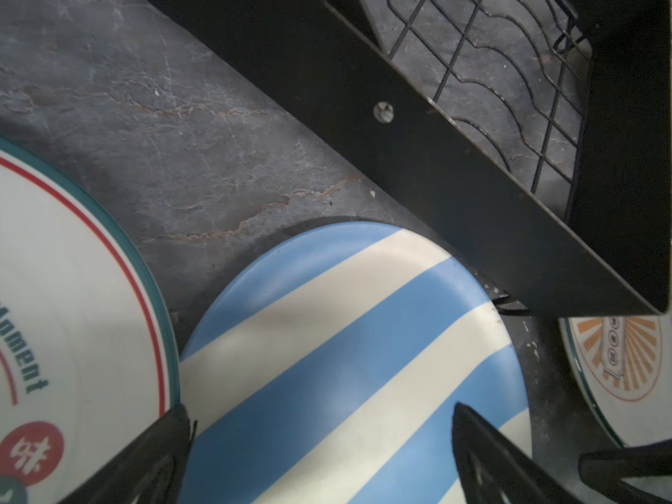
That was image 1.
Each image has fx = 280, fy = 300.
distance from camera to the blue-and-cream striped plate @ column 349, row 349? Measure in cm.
14.9 centimeters
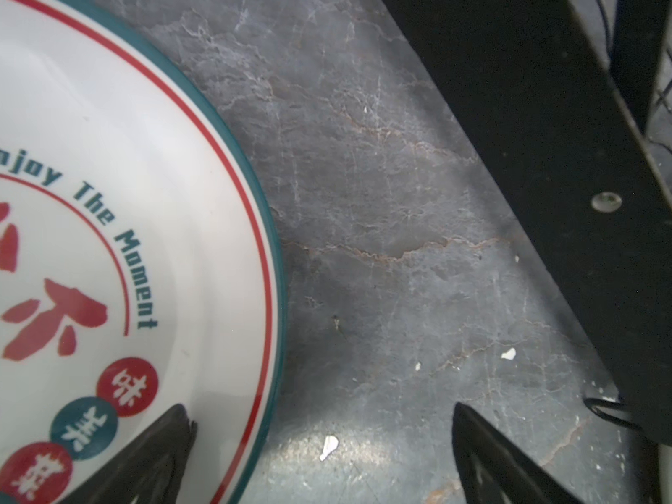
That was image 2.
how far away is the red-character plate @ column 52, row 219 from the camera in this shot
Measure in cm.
9.4 centimeters
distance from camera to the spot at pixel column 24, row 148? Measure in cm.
9.2 centimeters
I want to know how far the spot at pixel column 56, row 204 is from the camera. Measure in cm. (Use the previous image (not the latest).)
9.3 centimeters
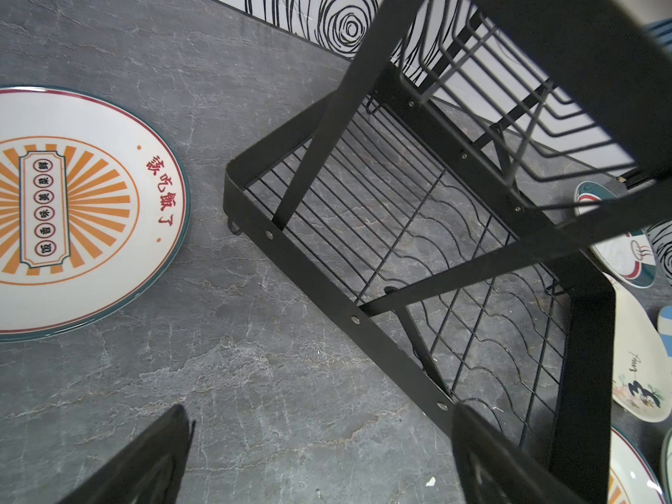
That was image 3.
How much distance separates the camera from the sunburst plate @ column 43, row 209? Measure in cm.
21.4 centimeters
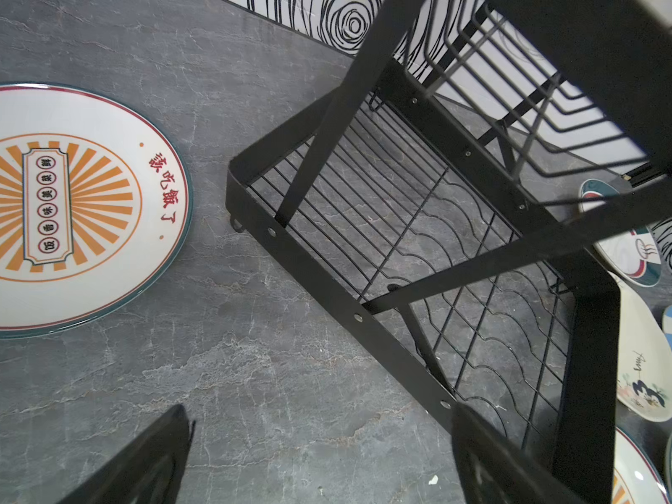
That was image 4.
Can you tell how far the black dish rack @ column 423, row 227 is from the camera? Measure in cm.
34.4 centimeters
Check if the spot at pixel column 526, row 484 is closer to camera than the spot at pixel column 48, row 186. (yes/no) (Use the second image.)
yes
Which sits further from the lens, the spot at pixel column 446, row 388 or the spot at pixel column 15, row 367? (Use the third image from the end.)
the spot at pixel column 446, row 388
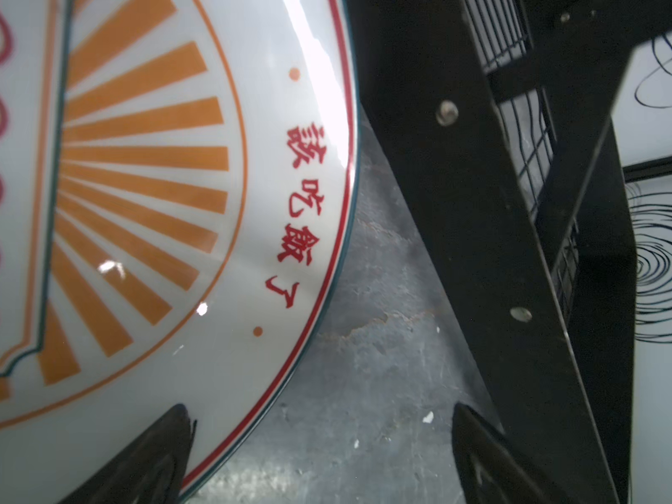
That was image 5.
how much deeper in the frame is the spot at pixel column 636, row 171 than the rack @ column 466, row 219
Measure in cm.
55.9 centimeters
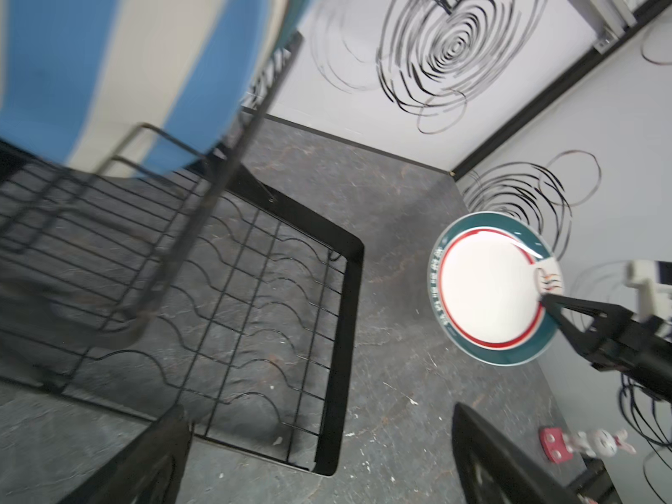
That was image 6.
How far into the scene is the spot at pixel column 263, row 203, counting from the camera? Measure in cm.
41.0 centimeters
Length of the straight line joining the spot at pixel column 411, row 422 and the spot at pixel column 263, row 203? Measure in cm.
37.0 centimeters
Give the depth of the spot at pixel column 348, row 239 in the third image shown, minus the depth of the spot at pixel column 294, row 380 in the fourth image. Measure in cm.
7.6 centimeters
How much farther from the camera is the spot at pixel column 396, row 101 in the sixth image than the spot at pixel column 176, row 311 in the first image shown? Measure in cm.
53.5 centimeters
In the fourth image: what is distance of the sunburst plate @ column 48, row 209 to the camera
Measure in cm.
21.4 centimeters
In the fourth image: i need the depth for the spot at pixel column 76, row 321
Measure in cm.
18.6 centimeters
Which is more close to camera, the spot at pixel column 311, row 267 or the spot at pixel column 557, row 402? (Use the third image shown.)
the spot at pixel column 311, row 267
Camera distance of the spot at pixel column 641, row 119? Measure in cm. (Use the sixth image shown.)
59.8 centimeters
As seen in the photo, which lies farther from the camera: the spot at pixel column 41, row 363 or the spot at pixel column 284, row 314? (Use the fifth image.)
the spot at pixel column 284, row 314
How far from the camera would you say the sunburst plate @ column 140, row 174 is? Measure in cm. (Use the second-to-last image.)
8.6 centimeters
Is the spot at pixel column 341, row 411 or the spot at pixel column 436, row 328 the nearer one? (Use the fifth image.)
the spot at pixel column 341, row 411
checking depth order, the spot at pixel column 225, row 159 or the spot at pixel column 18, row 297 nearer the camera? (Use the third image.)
the spot at pixel column 18, row 297
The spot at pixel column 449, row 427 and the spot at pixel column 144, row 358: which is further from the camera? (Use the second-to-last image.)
the spot at pixel column 449, row 427
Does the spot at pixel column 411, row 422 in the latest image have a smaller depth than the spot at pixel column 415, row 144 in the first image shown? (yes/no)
no
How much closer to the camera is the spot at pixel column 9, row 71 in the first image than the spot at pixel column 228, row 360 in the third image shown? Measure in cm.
11.9 centimeters
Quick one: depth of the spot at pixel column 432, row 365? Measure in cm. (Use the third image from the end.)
21.6 centimeters
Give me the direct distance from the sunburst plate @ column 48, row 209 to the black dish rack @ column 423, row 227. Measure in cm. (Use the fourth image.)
36.0 centimeters
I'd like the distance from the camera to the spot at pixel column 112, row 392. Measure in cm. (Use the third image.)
19.5 centimeters
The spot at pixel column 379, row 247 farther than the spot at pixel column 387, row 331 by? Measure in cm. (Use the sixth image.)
8.5 centimeters
